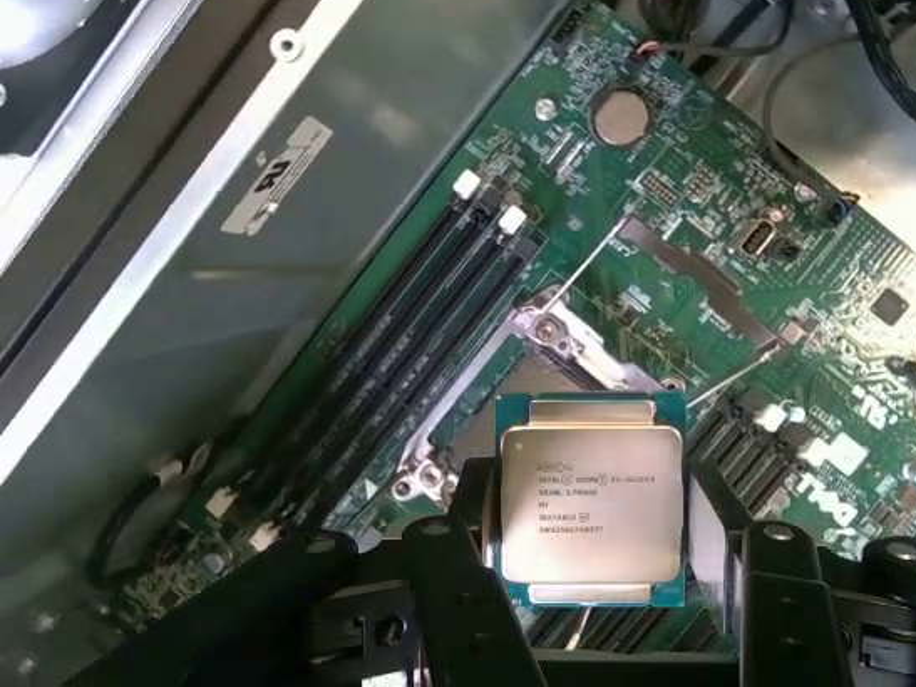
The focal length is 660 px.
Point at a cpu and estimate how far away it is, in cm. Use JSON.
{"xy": [590, 495], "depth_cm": 14.1}
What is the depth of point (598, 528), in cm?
14.0
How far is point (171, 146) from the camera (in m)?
0.097
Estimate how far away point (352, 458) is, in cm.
25.2
